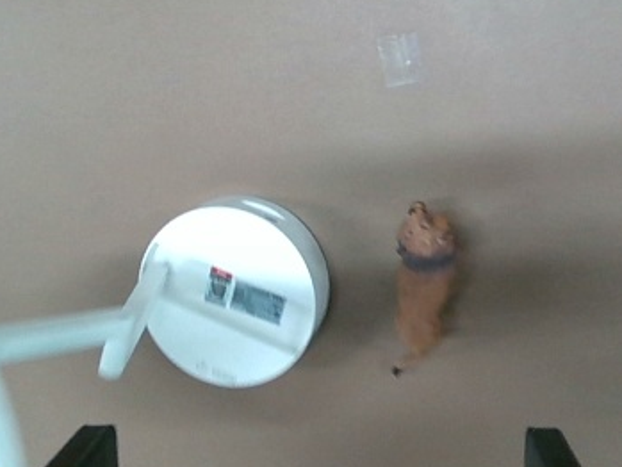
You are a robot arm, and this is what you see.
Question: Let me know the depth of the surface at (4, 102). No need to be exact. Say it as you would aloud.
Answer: Four hundred eighty-two millimetres

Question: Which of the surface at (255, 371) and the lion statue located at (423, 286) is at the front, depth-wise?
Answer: The lion statue located at (423, 286)

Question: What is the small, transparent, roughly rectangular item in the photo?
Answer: It appears to be a piece of clear tape or plastic film on the brown surface.

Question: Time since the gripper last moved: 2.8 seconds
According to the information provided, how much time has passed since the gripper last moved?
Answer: The gripper last moved 2.8 seconds ago.

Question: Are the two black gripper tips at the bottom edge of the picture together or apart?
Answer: Apart

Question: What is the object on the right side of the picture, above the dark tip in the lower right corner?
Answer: It is a small brown animal figurine with a dark band around its neck.

